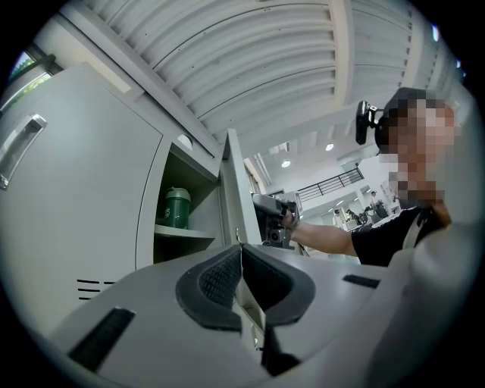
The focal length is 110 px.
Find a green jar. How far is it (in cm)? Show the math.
Pixel: (177, 208)
Edge pixels: (165, 206), (189, 209)
Apparent size = √((189 - 165)² + (209 - 206)²) = 24 px
True size ≈ 7.4 cm
Depth = focal length · true size / apparent size = 110 · 7.4 / 24 = 33.9 cm
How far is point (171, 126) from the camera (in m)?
0.891
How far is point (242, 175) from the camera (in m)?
0.207
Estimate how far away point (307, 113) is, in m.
1.157
